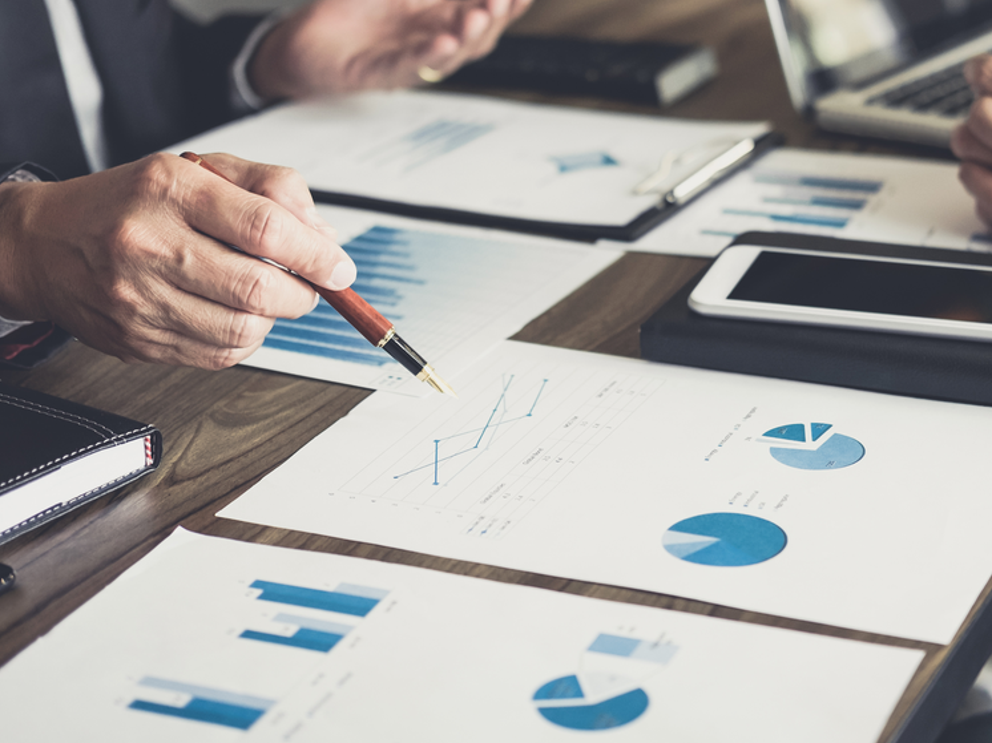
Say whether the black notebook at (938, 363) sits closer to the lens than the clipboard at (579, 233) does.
yes
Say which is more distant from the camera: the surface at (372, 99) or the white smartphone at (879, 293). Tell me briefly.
The surface at (372, 99), by depth.
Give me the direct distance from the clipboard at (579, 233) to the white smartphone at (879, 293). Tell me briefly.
Straight line: 0.177 metres.
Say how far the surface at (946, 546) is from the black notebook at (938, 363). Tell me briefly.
Just about 0.101 metres.
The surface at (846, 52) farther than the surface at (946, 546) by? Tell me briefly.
By about 0.453 metres.
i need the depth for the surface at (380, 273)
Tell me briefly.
That's 0.896 metres.
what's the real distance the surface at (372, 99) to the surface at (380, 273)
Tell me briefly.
They're about 0.284 metres apart.
